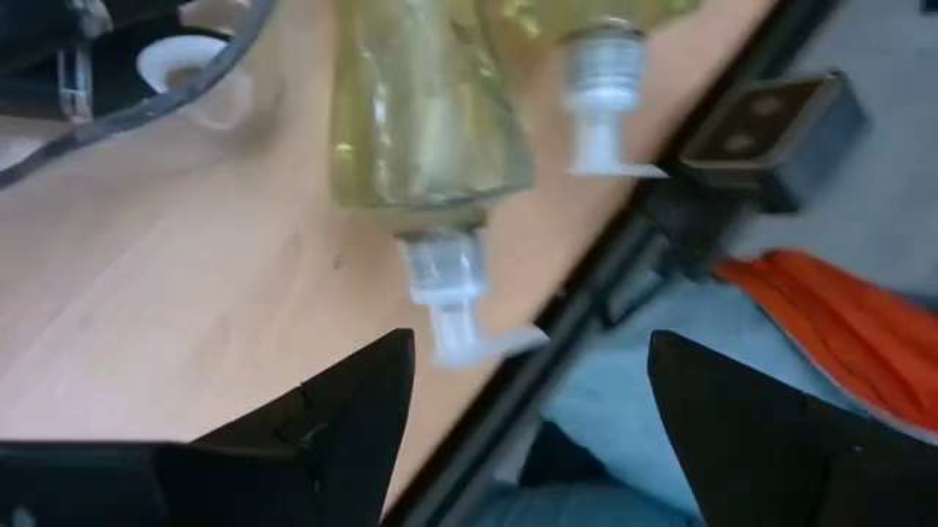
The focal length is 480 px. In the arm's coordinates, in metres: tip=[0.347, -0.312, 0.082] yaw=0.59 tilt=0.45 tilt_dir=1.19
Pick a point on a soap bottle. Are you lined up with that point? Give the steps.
Soap bottle: at (431, 154)
Where the gripper would land: (457, 318)
Gap right in the picture: about -0.010 m
Gap up in the picture: about 0.049 m
Picture right, in the arm's axes = (cos(yaw), sin(yaw)) = (cos(0.59), sin(0.59)) = (0.831, 0.556)
Picture up, in the arm's axes = (-sin(yaw), cos(yaw)) = (-0.556, 0.831)
Move = gap right * picture right + gap up * picture up = -0.010 * (0.831, 0.556) + 0.049 * (-0.556, 0.831) = (-0.036, 0.035) m
Target = tip + move = (0.347, -0.312) + (-0.036, 0.035) = (0.311, -0.277) m
Length of the move = sqrt((-0.036)^2 + 0.035^2) = 0.050 m
Lined up (within 0.02 m)? 0.050 >= 0.02, so no
